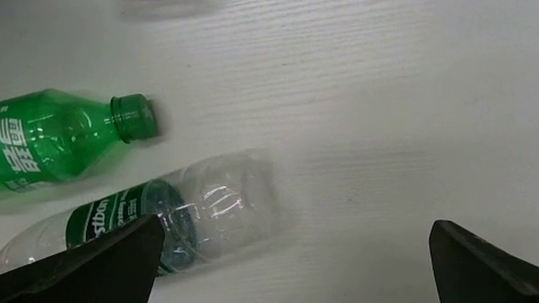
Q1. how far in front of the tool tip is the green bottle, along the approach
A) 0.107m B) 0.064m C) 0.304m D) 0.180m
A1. A

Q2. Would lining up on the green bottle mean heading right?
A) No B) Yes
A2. A

